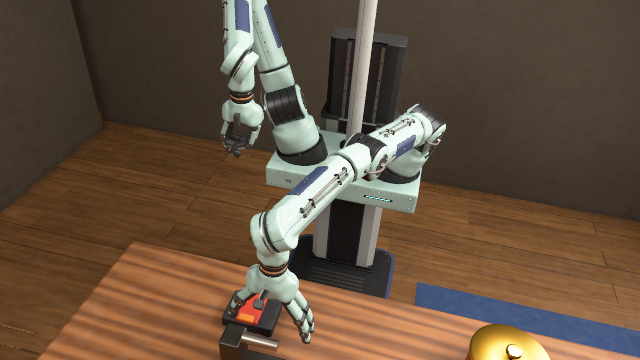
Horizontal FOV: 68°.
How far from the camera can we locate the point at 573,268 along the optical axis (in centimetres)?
263.8

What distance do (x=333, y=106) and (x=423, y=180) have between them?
5.288 feet

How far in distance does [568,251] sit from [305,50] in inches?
75.75

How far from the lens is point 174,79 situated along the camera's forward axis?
321.7 cm

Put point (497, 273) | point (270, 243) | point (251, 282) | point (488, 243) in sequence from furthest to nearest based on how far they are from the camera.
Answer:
1. point (488, 243)
2. point (497, 273)
3. point (251, 282)
4. point (270, 243)

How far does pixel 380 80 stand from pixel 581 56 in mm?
1487

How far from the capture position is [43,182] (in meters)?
2.968

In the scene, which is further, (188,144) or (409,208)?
(188,144)

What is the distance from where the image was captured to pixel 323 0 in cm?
266.9

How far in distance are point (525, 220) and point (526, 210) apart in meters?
0.104

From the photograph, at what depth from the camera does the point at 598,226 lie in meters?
2.934

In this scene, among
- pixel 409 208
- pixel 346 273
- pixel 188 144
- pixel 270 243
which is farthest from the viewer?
pixel 188 144

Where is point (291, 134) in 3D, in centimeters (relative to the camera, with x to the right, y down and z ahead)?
(-9.4, -15.0, 157.9)

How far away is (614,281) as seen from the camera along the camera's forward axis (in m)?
2.578

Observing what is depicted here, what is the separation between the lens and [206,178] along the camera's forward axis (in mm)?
3093

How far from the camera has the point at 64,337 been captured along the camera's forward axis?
1.230 meters

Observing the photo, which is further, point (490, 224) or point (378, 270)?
point (490, 224)

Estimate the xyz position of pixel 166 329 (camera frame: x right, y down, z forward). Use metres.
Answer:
(-0.406, 0.395, 1.266)

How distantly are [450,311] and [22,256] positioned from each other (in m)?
2.202

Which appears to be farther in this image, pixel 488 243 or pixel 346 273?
pixel 488 243

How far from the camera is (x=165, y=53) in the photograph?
311.6 centimetres

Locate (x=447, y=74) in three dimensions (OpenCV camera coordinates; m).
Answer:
(0.730, -0.604, 2.742)

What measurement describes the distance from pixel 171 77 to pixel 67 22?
0.681 meters
